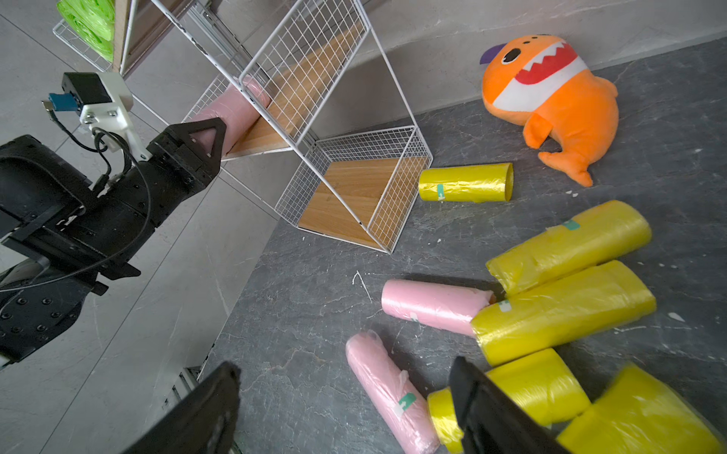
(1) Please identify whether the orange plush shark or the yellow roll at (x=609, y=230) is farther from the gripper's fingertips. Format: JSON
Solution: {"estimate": "orange plush shark"}
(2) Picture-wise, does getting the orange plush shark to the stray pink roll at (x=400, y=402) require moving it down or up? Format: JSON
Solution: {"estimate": "down"}
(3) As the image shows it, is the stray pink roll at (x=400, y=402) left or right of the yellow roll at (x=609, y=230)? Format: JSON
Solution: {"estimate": "left"}
